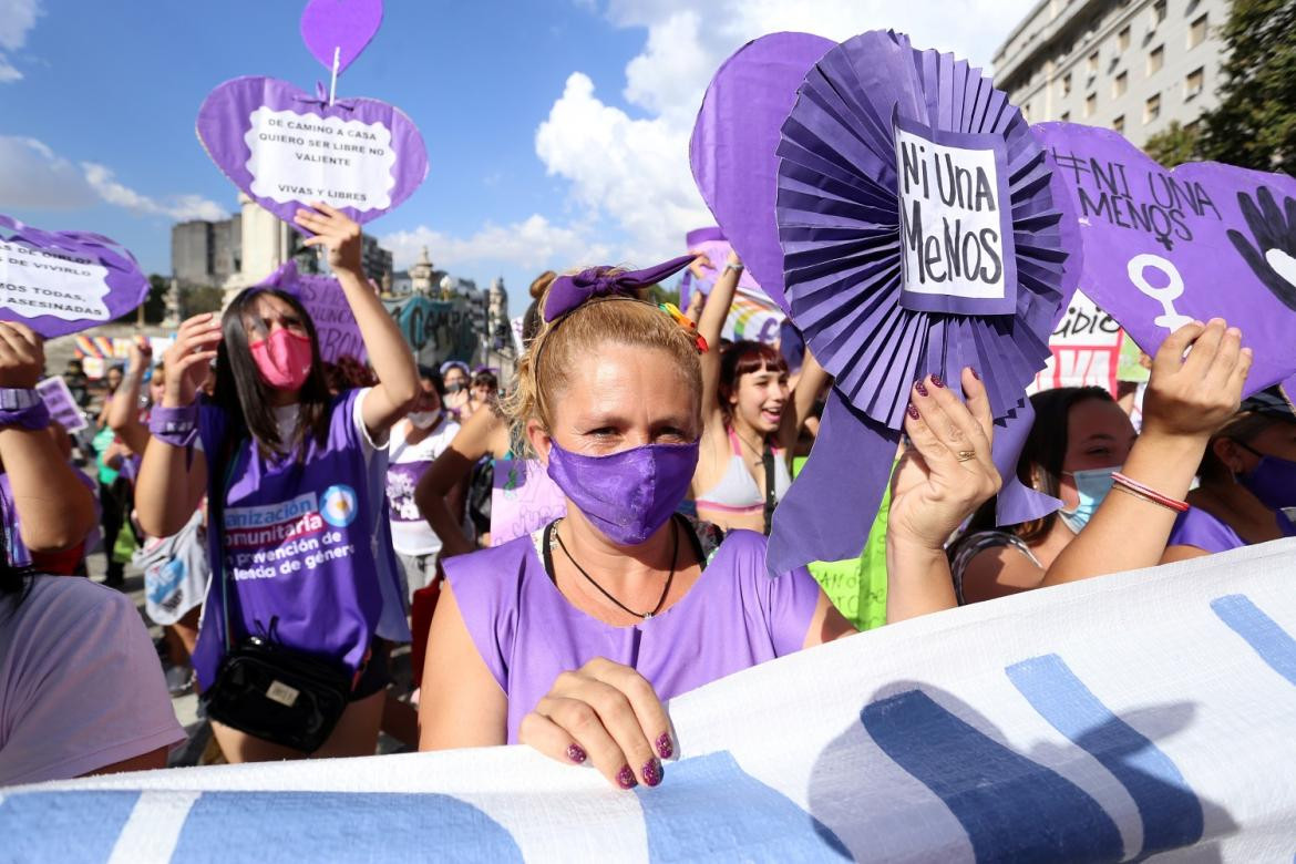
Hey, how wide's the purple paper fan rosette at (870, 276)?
0.253 metres wide.

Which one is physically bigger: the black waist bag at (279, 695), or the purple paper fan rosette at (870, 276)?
The purple paper fan rosette, in real size.

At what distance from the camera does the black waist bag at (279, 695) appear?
I'd estimate 1.574 metres.

